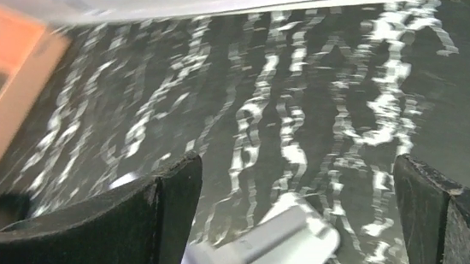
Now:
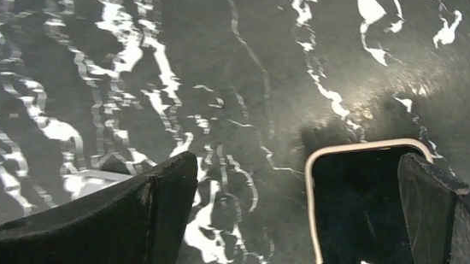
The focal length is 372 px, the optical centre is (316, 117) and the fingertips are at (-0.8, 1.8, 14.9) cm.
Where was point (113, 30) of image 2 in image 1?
[377, 113]
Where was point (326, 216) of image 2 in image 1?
out of view
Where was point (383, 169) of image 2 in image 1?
out of view
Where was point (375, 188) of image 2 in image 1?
out of view
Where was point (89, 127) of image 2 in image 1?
[316, 165]
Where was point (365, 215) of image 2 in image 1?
out of view
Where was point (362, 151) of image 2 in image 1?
out of view
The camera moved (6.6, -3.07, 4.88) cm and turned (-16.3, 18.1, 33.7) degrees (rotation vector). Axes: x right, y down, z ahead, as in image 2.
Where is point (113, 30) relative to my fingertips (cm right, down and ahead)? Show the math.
Match in image 1: (377, 113)
Lens distortion: small
Corrected for the turn = (377, 113) rotated by (16.3, -18.1, -33.7) degrees = (219, 9)
Parallax in x = 219 - 113 = 106 px
Pixels from centre = 219 - 316 = -97 px
Depth = (focal length * move right - pixels from centre * move ahead) / parallax = (372 * 6.6 - (-97) * 4.88) / 106 = (2455.2 - (-473.36)) / 106 = 2928.56 / 106 = 27.6 cm
Right of the camera = (x - centre x) * depth / focal length = (113 - 316) * 27.6 / 372 = -15.1 cm
Down from the camera = (y - centre y) * depth / focal length = (30 - 117) * 27.6 / 372 = -6.5 cm
Offset = (right, down, depth) - fingertips = (-15.1, -6.5, 27.6) - (-0.8, 1.8, 14.9) = (-14.3, -8.3, 12.7) cm
Between the fingers? no
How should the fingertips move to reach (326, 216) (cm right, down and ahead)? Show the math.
Match in image 1: out of view, so can't triangulate
Estimated depth: about 23.0 cm
Right of the camera = (x - centre x) * depth / focal length = (326 - 316) * 23.0 / 372 = 0.6 cm
Down from the camera = (y - centre y) * depth / focal length = (216 - 117) * 23.0 / 372 = 6.1 cm
Offset = (right, down, depth) - fingertips = (0.6, 6.1, 23.0) - (-0.8, 1.8, 14.9) = (1.4, 4.3, 8.1) cm
Between the fingers? no
